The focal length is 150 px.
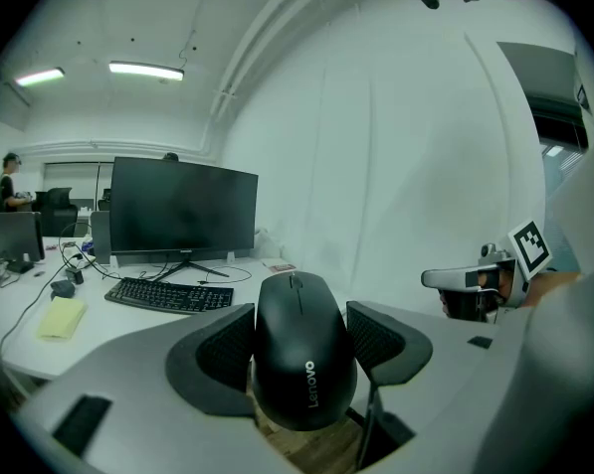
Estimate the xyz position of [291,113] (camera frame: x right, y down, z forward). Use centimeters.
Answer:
(-4.7, -90.5, 91.0)

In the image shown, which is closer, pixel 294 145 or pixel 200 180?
pixel 200 180

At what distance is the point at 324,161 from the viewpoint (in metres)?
0.677

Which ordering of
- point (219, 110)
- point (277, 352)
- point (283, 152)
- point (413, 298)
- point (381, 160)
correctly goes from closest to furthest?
1. point (277, 352)
2. point (413, 298)
3. point (381, 160)
4. point (283, 152)
5. point (219, 110)

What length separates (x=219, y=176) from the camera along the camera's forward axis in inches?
21.68

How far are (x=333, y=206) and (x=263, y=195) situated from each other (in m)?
0.719

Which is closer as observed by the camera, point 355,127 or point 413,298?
point 413,298

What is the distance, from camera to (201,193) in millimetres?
520

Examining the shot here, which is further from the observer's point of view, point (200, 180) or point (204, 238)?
point (204, 238)

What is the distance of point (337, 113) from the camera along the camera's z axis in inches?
23.69

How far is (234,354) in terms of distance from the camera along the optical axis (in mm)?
70

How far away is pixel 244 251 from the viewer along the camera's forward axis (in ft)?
2.638

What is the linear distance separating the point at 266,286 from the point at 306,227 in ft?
2.180

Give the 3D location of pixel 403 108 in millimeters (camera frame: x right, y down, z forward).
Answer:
(389, -469, 372)

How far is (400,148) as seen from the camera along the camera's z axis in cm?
40.9

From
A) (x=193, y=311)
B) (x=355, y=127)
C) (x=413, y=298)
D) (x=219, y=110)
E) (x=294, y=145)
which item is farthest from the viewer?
(x=219, y=110)

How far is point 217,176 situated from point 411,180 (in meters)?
0.712

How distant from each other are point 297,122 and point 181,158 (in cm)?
254.8

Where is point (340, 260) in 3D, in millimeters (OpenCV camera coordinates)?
(182, 101, 609)

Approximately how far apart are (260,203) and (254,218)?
0.562 metres

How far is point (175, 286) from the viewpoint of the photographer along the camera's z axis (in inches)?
16.26

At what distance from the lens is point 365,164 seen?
20.37 inches

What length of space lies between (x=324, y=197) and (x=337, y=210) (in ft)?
0.327
